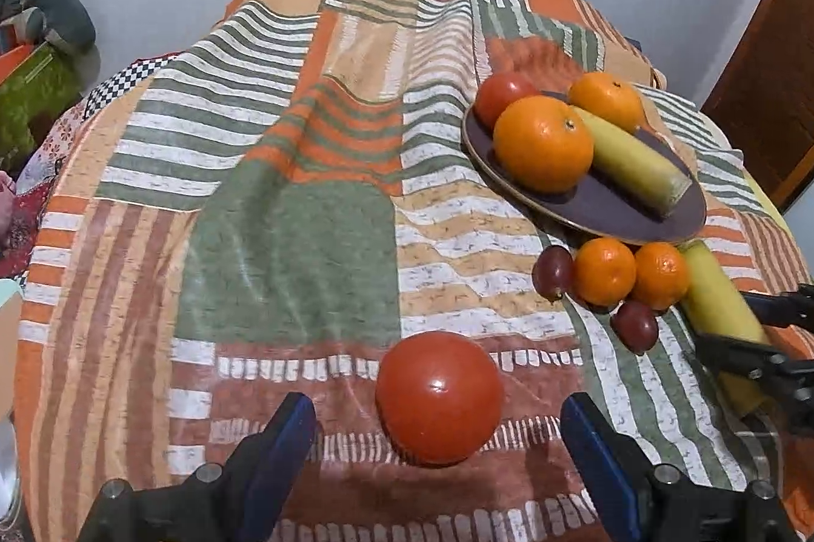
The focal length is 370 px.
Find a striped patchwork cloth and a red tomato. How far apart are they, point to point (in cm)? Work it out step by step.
Striped patchwork cloth: pixel (281, 247), depth ≈ 16.7 cm
Red tomato: pixel (440, 399), depth ≈ 11.2 cm
Offset across the image ≈ 9.4 cm
Depth offset = 16.7 - 11.2 = 5.5 cm
Total distance = √(offset across the image² + depth offset²) = √(9.4² + 5.5²) = 10.9 cm
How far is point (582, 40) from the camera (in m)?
0.41
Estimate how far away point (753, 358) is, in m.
0.13
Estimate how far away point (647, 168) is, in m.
0.21
